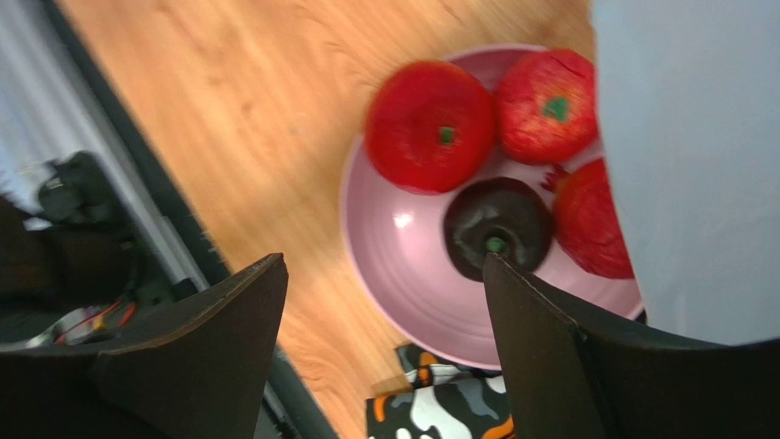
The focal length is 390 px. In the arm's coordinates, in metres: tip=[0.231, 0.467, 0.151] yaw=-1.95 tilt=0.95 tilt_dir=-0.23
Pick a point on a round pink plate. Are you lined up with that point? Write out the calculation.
Round pink plate: pixel (403, 274)
Spot straight below the gripper: (422, 252)
Gap right in the image ≈ -0.014 m
Gap up in the image ≈ -0.015 m
Image right, in the arm's axes = (cos(yaw), sin(yaw)) = (cos(-1.95), sin(-1.95)) = (-0.370, -0.929)
Image up, in the arm's axes = (-sin(yaw), cos(yaw)) = (0.929, -0.370)
Move = gap right × image right + gap up × image up = -0.014 × (-0.370, -0.929) + (-0.015) × (0.929, -0.370) = (-0.009, 0.019) m
Goal = tip + move = (0.231, 0.467) + (-0.009, 0.019) = (0.222, 0.486) m
Distance to move = √((-0.009)² + 0.019²) = 0.021 m
Lined up (within 0.02 m)? 0.021 ≥ 0.02, so no
